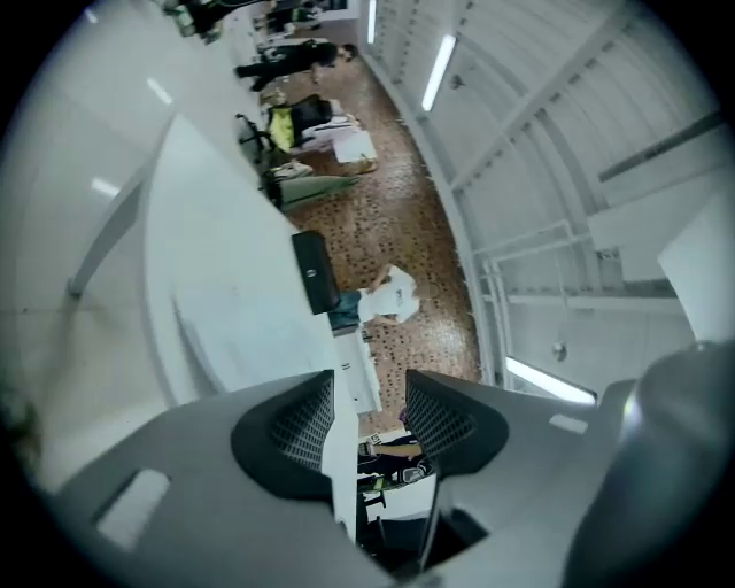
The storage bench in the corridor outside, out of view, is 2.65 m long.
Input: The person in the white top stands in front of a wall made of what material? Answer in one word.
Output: Brick
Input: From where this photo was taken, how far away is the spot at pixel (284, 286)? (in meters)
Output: 0.3
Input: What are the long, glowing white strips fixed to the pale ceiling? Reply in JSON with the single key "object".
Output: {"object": "ceiling lights"}
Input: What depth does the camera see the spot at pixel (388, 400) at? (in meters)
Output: 2.2
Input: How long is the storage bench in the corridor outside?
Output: The storage bench is 2.65 m long.
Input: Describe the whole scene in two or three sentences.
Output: A fisheye view, turned on its side, shows a bright indoor space with a brick wall, a pale ceiling and long strip lights. A large white surface fills much of the left side, and a few people are visible in the room, including one in a white top. The grey and black parts of a gripper take up the bottom of the view.
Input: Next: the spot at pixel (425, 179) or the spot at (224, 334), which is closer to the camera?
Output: spot at (224, 334)
